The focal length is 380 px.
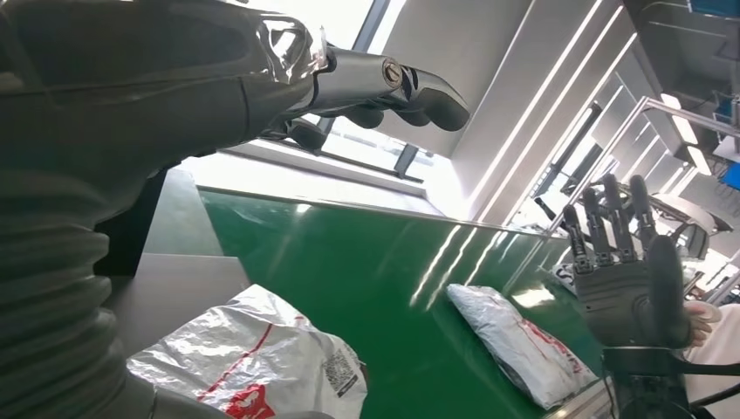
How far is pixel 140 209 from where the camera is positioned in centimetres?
42.3
